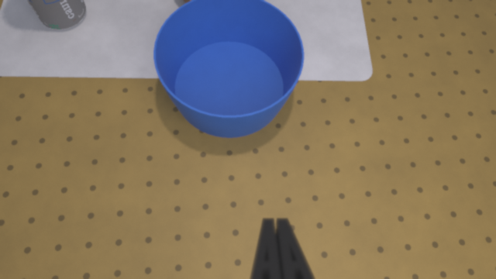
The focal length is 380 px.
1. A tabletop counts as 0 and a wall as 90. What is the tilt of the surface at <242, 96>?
0 degrees
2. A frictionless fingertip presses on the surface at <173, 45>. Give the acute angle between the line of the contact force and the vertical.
81 degrees
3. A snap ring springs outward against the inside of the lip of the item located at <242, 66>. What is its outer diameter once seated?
137 millimetres
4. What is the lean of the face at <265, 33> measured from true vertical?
9 degrees
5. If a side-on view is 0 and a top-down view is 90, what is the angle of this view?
67 degrees
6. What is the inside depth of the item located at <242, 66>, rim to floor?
64 millimetres
